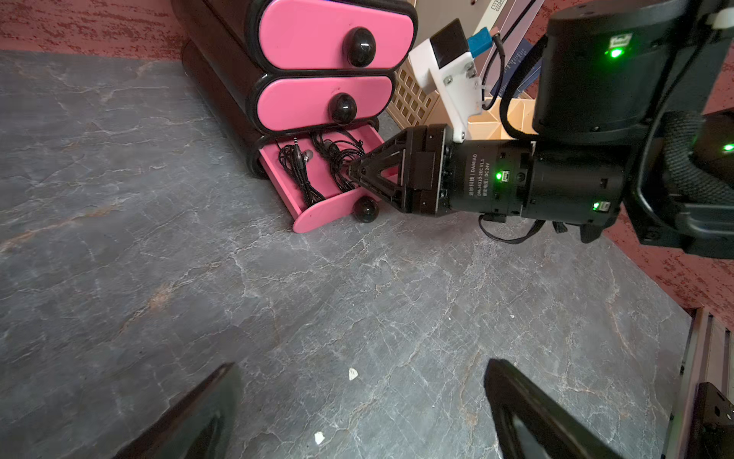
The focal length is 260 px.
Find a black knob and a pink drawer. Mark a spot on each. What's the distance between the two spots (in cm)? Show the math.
Black knob: at (360, 46), depth ≈ 23.1 cm
Pink drawer: at (294, 99), depth ≈ 25.1 cm
Gap across the image ≈ 7.4 cm
Depth gap = 25.1 - 23.1 = 2.0 cm
Straight-line distance = √(gap across the image² + depth gap²) = √(7.4² + 2.0²) = 7.7 cm
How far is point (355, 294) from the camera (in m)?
0.27
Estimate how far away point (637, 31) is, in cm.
11.7
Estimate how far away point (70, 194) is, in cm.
23.1
